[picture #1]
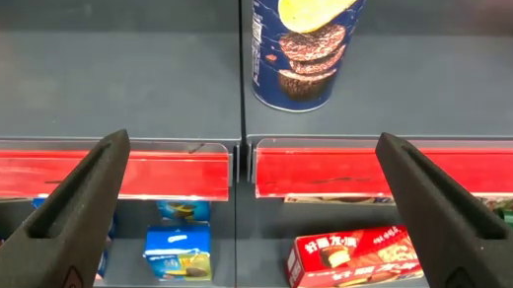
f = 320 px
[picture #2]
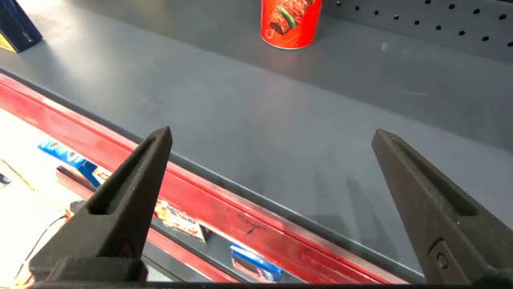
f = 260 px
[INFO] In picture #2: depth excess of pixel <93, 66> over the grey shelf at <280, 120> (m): 0.05
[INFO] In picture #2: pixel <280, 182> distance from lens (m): 0.21
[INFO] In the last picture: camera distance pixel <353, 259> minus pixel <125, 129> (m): -0.07
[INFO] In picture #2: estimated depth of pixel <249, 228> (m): 0.22
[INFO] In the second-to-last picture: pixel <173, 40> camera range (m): 0.32
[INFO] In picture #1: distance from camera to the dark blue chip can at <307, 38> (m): 0.22
